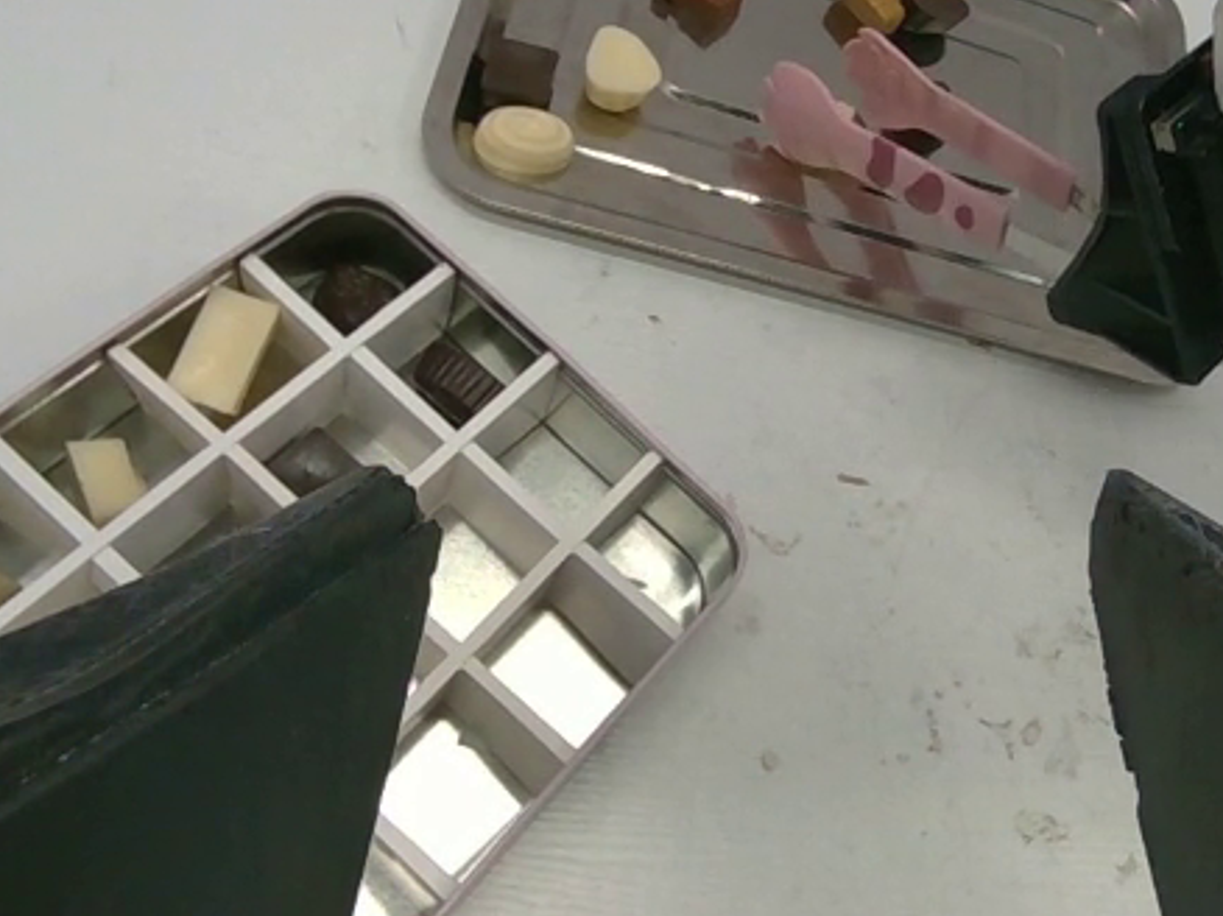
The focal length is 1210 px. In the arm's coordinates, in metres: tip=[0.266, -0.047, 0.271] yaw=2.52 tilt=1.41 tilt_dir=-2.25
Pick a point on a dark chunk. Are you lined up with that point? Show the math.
Dark chunk: at (356, 294)
Going straight down, the gripper lands at: (497, 810)
Error right in the picture ≈ -0.069 m
Error up in the picture ≈ 0.151 m
Picture right, in the arm's axes = (cos(yaw), sin(yaw)) = (cos(2.52), sin(2.52)) = (-0.813, 0.582)
Picture up, in the arm's axes = (-sin(yaw), cos(yaw)) = (-0.582, -0.813)
Move = error right × picture right + error up × picture up = -0.069 × (-0.813, 0.582) + 0.151 × (-0.582, -0.813) = (-0.032, -0.163) m
Goal = tip + move = (0.266, -0.047) + (-0.032, -0.163) = (0.234, -0.210) m
Length of the move = √((-0.032)² + (-0.163)²) = 0.166 m
Lined up (within 0.02 m)? 0.166 ≥ 0.02, so no
